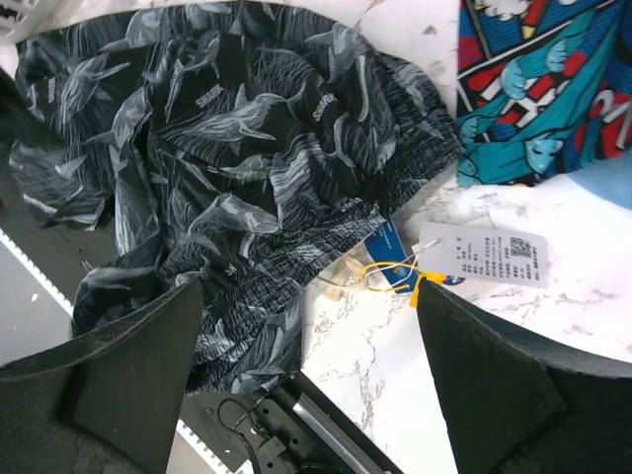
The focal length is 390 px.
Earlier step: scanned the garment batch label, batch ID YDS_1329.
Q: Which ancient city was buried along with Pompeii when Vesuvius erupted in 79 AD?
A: Herculaneum was also buried by the eruption of Vesuvius in 79 AD.
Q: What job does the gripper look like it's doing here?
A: It looks like it's handling or sorting pieces of printed fabric or clothing on a table.
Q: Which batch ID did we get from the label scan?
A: The batch ID from the label scan was YDS_1329.
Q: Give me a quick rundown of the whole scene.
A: A two-fingered dark gripper is reaching over a pale, speckled surface. A crumpled black cloth with grey sharks on it takes up much of the left side, and a colorful printed cloth sits at the upper right. Some tags with string and a yellow piece lie between the gripper fingers.
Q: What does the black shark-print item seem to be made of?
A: Soft woven or knit fabric
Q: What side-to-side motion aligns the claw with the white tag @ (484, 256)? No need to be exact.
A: Right 0.14 m
